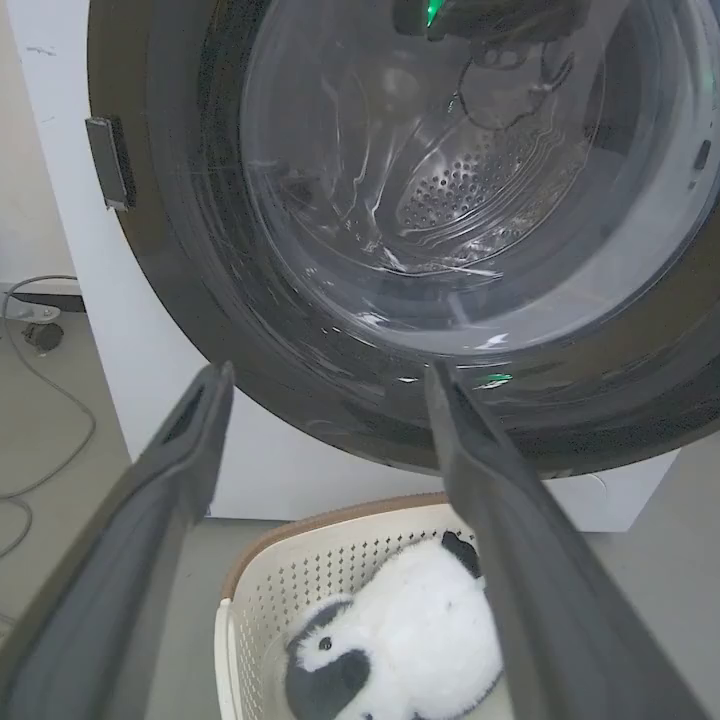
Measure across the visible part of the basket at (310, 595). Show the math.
Physical size ≈ 23.6 cm
Opposite edges: (217, 686), (412, 496)
Size in the image = √((412 - 217)² + (686 - 496)²) = 272 px
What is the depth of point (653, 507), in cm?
67.9
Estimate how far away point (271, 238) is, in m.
0.403
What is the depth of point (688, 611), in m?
0.556
